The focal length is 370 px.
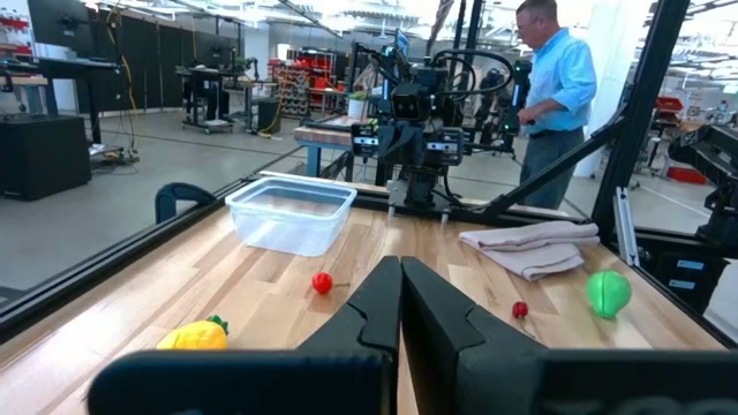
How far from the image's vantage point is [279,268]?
498 mm

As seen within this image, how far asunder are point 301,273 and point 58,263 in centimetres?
244.3

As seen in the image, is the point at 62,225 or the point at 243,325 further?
the point at 62,225

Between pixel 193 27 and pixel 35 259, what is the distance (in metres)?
4.058

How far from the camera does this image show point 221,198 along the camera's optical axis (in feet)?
2.293

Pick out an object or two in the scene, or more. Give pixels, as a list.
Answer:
- blue shirt (558, 93)

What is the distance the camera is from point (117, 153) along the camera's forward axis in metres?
4.063

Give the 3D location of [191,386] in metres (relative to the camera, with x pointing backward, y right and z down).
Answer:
(-0.035, -0.017, 0.017)

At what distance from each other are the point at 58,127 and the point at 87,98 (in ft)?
4.273

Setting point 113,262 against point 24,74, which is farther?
point 24,74

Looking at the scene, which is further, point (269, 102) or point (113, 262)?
point (269, 102)

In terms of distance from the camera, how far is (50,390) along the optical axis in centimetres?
28.1

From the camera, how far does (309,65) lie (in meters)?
5.022

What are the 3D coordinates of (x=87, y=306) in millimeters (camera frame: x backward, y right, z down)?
(-378, -291, 97)

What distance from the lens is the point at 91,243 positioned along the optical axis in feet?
8.032

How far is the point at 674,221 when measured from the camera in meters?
3.296

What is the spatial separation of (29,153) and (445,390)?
405.9 centimetres

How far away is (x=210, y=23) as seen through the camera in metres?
5.094
